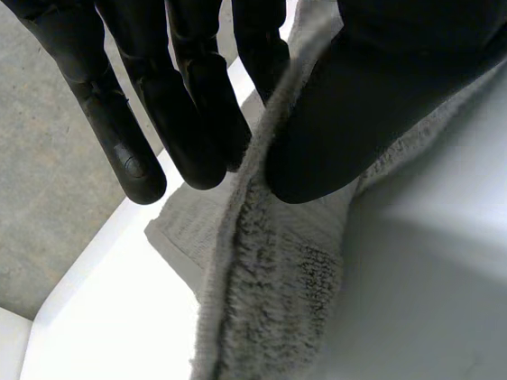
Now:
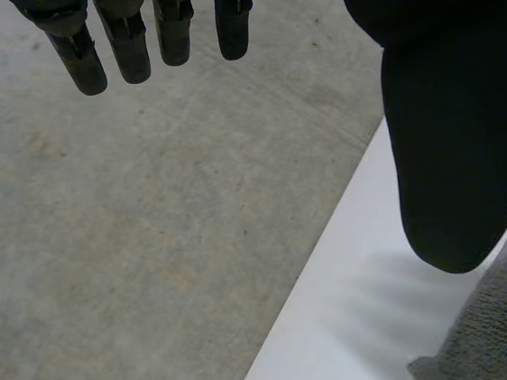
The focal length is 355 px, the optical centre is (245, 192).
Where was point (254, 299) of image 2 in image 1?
[108, 182]
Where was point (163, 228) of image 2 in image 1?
[35, 115]
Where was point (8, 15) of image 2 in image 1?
out of view
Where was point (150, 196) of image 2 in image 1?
[24, 85]
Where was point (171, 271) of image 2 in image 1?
[40, 151]
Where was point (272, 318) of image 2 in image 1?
[121, 198]
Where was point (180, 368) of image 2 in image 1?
[41, 226]
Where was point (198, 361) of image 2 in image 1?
[57, 222]
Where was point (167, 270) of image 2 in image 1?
[35, 149]
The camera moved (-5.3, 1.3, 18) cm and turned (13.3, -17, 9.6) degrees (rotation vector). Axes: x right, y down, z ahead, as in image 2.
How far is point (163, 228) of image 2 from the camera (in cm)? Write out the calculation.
Same point in image 1: (35, 115)
Lens distortion: small
With the camera's turn undone = (35, 115) rotated by (-13.3, 17, -9.6) degrees = (159, 226)
Disparity in x = 159 - 163 = -4 px, too small to triangulate
Depth: about 49.4 cm
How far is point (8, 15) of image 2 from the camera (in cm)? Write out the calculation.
Same point in image 1: out of view, so can't triangulate
Depth: about 49.1 cm
